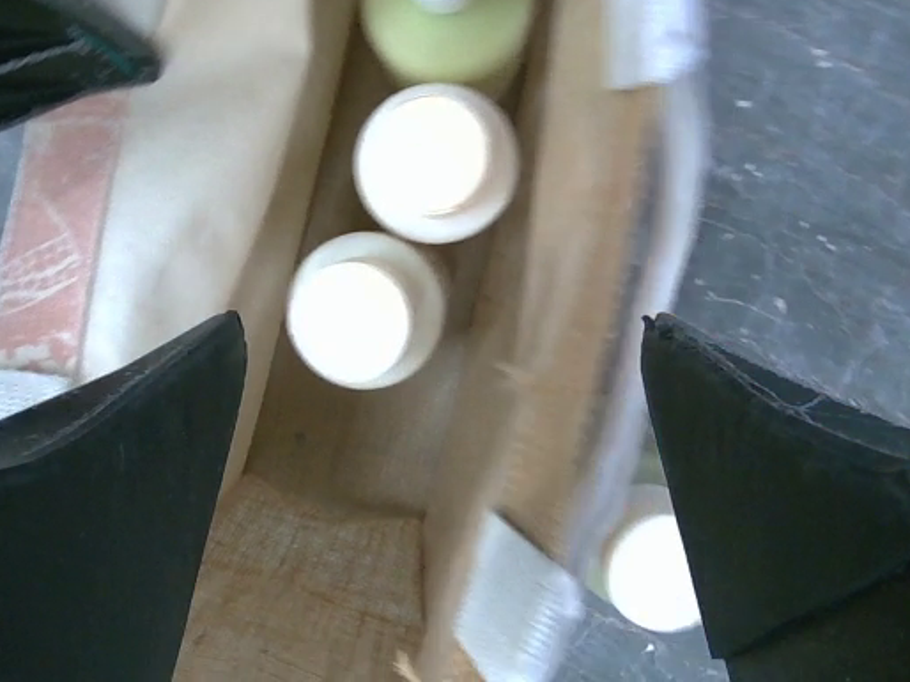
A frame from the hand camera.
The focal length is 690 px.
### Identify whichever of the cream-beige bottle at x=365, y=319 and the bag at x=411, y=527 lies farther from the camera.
The bag.

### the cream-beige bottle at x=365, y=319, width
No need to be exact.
About 69 millimetres.

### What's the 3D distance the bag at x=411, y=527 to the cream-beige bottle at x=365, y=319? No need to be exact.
About 179 millimetres.

